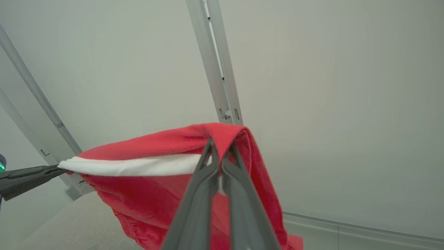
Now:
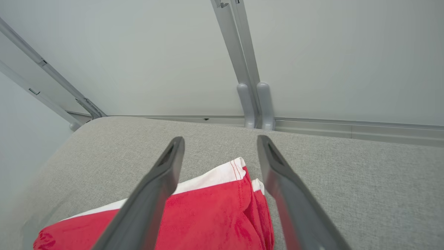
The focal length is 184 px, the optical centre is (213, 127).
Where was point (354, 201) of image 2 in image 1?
out of view
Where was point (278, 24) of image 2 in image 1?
[267, 139]
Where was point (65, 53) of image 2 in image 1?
[84, 122]
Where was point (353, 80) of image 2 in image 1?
[331, 190]
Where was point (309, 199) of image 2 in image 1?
on the gripper
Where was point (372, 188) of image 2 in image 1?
out of view
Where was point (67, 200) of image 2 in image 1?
out of view
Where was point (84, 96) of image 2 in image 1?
hidden
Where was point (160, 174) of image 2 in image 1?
on the gripper
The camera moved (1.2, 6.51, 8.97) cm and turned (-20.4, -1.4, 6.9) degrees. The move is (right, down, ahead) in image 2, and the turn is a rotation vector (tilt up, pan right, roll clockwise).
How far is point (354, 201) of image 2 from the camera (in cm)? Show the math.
In image 1: out of view, so can't triangulate
Depth ≈ 20.1 cm
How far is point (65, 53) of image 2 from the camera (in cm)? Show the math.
In image 1: (84, 122)
Lens distortion: too large to triangulate
Depth ≈ 82.3 cm
